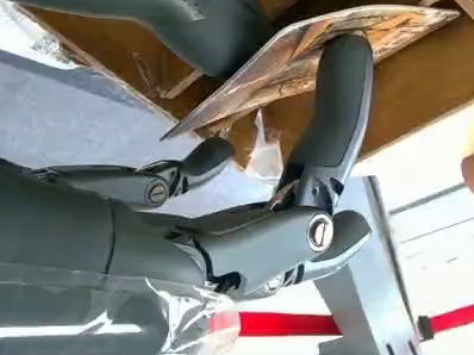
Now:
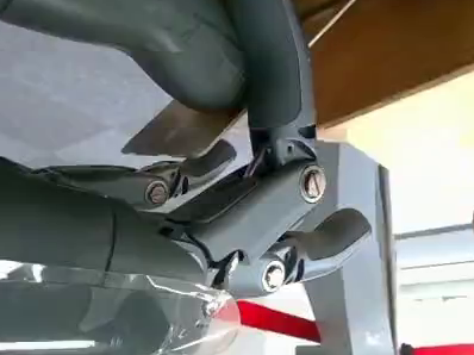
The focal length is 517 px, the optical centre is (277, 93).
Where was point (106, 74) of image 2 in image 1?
[73, 117]
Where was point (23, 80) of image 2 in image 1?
out of view
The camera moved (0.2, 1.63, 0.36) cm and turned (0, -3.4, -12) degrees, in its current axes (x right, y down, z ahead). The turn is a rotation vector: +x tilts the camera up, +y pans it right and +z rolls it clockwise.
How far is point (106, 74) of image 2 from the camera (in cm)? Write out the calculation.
In image 1: (73, 117)
Lens distortion: small
Without the rotation = (73, 117) rotated by (0, 3.4, 12) degrees = (107, 78)
Shift in y = 78 - 74 = 4 px, too small to triangulate
Depth: about 194.7 cm
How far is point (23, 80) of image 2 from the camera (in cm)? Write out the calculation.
In image 1: out of view, so can't triangulate
Depth: about 198.2 cm
